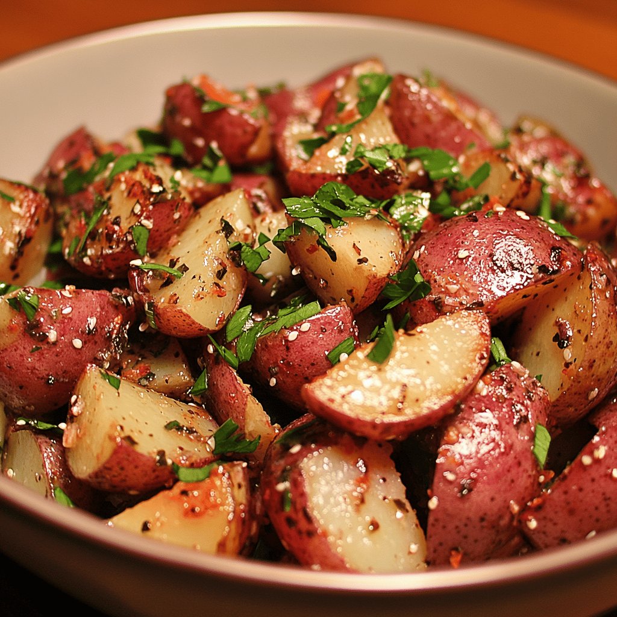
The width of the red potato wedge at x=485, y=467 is 0.025 metres.
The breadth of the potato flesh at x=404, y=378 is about 0.022 metres.
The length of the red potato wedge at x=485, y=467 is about 0.048 metres.
